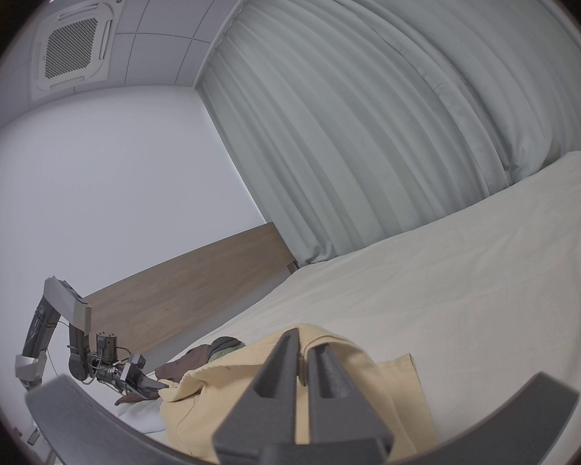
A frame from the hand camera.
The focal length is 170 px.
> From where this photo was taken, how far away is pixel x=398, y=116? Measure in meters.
It's about 0.688 m away.
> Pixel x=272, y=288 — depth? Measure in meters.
Somewhere near 1.232 m.
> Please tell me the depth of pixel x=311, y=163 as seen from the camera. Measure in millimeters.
Pixel x=311, y=163 sits about 1130 mm away.
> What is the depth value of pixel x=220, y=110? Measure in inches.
The camera is 58.0 in from pixel x=220, y=110.
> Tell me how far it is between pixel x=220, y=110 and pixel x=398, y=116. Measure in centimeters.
160.2 cm or so.
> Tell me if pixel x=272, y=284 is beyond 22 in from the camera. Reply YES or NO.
YES
